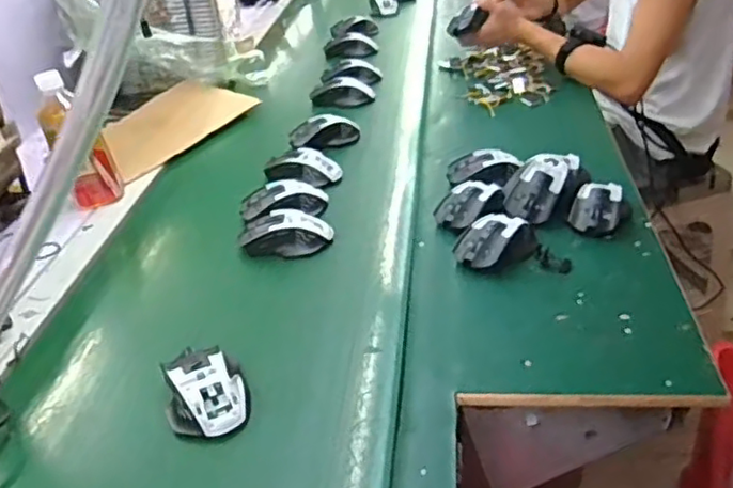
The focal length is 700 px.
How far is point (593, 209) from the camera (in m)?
0.86
